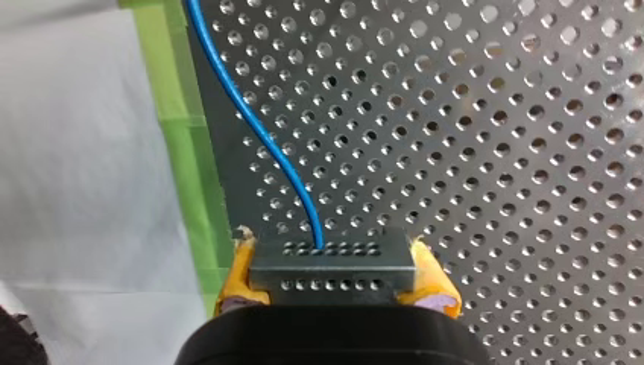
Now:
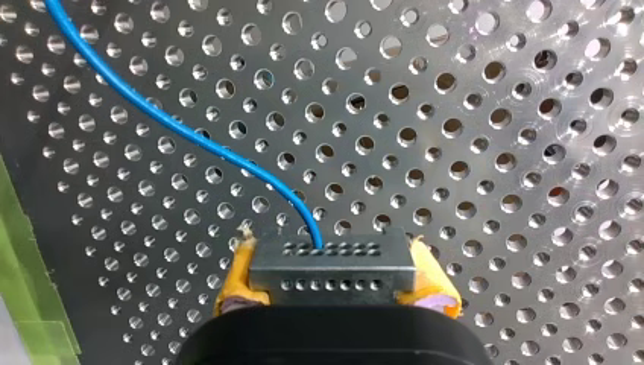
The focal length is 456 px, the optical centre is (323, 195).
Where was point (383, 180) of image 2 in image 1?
[512, 176]
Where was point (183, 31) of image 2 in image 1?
[367, 57]
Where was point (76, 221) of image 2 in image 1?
[259, 193]
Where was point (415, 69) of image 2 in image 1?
[549, 94]
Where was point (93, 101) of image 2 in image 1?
[288, 105]
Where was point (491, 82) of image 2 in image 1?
[610, 107]
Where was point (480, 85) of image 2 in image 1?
[601, 109]
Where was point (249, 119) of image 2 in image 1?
[410, 125]
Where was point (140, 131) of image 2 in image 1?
[321, 129]
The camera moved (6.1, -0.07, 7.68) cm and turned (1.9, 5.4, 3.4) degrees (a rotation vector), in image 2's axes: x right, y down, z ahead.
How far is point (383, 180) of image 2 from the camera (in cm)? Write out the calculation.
Match in image 1: (512, 176)
Lens distortion: small
Corrected for the turn = (512, 176) rotated by (-1.9, -5.4, -3.4) degrees = (462, 182)
Parallax in x = 462 - 383 = 79 px
Pixels from centre = 462 - 323 = 139 px
Depth = (focal length * move right - pixels from centre * move ahead) / parallax = (456 * 6.1 - 139 * 7.68) / 79 = (2781.6 - 1067.52) / 79 = 1714.08 / 79 = 21.7 cm
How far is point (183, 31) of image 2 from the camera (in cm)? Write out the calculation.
Match in image 1: (367, 57)
Lens distortion: small
Corrected for the turn = (367, 57) rotated by (-1.9, -5.4, -3.4) degrees = (316, 73)
Parallax in x = 316 - 183 = 133 px
Pixels from centre = 316 - 323 = -7 px
Depth = (focal length * move right - pixels from centre * move ahead) / parallax = (456 * 6.1 - (-7) * 7.68) / 133 = (2781.6 - (-53.76)) / 133 = 2835.36 / 133 = 21.3 cm
